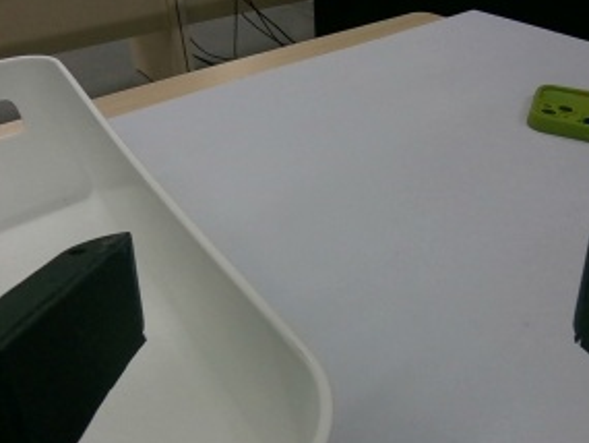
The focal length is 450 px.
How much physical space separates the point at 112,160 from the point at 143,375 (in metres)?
0.102

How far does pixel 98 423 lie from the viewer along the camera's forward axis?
19.3cm

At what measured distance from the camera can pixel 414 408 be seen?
0.190 metres

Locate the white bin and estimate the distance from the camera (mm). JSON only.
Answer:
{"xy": [9, 224], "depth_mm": 292}

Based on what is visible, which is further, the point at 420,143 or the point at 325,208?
the point at 420,143

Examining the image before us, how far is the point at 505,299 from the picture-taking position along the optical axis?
9.22 inches

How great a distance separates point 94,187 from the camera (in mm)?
309

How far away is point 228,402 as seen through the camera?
0.197 meters

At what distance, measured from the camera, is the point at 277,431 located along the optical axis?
16.0 cm

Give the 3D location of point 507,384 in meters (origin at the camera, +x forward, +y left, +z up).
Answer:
(0.197, -0.096, -0.074)

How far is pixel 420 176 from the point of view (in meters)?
0.324

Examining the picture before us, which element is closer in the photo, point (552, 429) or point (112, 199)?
point (552, 429)

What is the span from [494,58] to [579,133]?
0.603ft

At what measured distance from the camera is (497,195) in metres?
0.304

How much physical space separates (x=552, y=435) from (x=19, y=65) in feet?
1.076

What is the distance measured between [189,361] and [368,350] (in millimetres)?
85

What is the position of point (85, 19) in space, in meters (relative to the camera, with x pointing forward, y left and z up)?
(1.529, 0.697, 0.676)

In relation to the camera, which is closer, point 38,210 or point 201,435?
point 201,435
